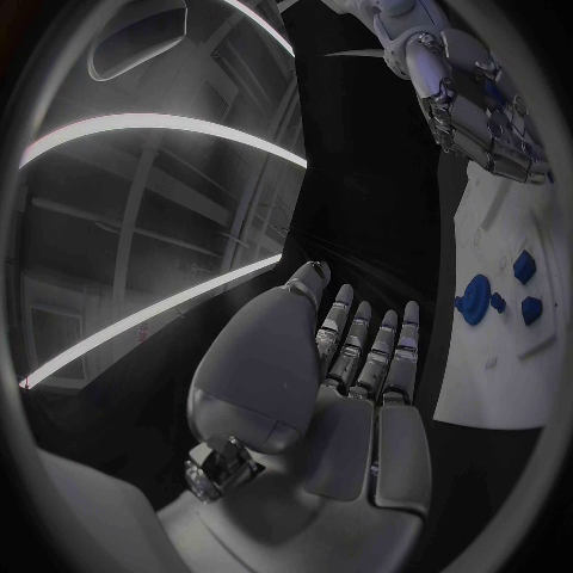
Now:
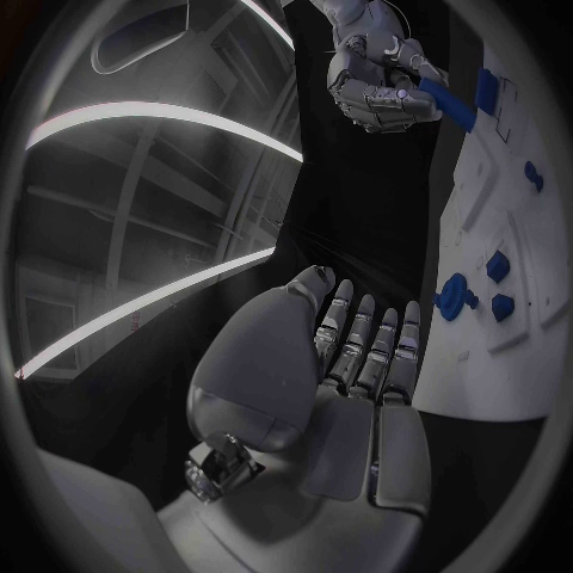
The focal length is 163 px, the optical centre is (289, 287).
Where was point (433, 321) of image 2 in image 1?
[455, 326]
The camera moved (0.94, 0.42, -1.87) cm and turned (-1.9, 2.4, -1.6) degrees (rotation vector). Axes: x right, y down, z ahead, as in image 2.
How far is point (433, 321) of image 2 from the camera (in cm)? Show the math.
Same point in image 1: (455, 326)
Lens distortion: too large to triangulate
Depth ≈ 19.0 cm
